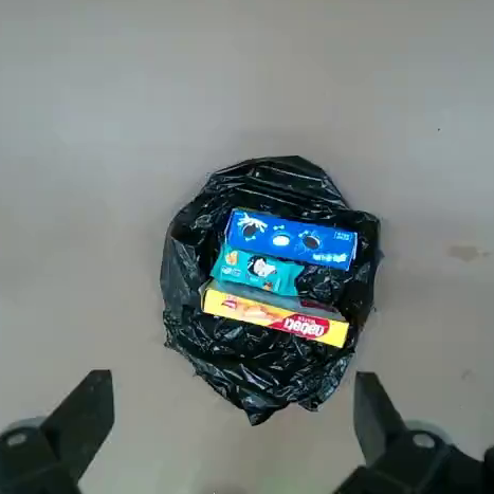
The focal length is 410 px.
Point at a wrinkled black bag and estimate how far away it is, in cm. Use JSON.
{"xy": [263, 369], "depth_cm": 62.9}
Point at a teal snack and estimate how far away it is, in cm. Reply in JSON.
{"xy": [252, 269], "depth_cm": 58.9}
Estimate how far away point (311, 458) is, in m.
0.696
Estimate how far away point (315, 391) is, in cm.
59.1
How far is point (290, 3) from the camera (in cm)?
56.7
